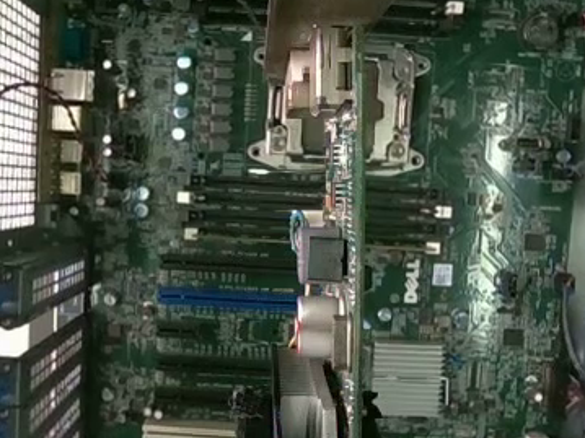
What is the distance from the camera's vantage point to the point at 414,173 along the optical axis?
38.3 centimetres

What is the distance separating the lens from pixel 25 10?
311 mm

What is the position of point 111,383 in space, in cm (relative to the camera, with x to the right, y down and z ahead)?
(-11.0, 10.0, 38.5)

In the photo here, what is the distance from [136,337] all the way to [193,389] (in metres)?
0.05

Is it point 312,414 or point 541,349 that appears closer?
point 312,414

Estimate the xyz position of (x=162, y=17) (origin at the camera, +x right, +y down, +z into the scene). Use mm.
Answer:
(-76, -118, 374)

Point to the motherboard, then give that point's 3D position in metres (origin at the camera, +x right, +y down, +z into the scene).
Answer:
(483, 240), at (0.113, 0.013, 0.386)

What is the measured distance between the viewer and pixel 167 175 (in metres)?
0.38

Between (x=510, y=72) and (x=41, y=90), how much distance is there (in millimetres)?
266

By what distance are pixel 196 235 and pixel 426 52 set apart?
0.561 ft

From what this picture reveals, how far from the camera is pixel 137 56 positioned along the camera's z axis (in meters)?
0.38

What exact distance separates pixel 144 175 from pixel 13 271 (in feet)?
0.39

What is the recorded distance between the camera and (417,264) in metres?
0.39

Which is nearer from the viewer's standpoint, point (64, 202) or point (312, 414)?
point (312, 414)

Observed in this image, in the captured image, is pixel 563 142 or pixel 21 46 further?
pixel 563 142

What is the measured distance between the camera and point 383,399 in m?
0.39

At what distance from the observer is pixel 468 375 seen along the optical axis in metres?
0.39

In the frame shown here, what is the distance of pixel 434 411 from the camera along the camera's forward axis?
0.39 m

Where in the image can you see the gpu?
[346,240]
